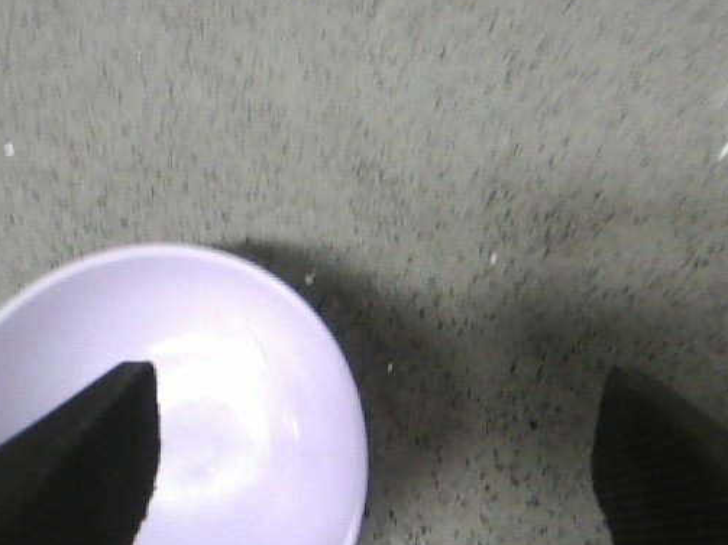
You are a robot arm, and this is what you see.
Give the depth of the point at column 659, row 461 relative to the camera. I need it in cm. Round it. Spell it out.

Ten centimetres

How far back from the lens is the point at column 100, row 485? I need it in cm. Round it. Spell it out.

Ten centimetres

What distance separates the point at column 447, row 119 from the camera? I need it in cm. Round it. Spell it out.

Thirty centimetres

I need the depth offset of the point at column 314, row 179 relative to the point at column 138, row 518, please. I need it in cm. Round it. Spell it out.

Eighteen centimetres

what is distance of the point at column 294, row 93 to the camera
I need it in cm. Round it. Spell it out.

Thirty-one centimetres

depth of the point at column 498, row 370
I need it in cm. Round it. Spell it out.

Twenty-seven centimetres

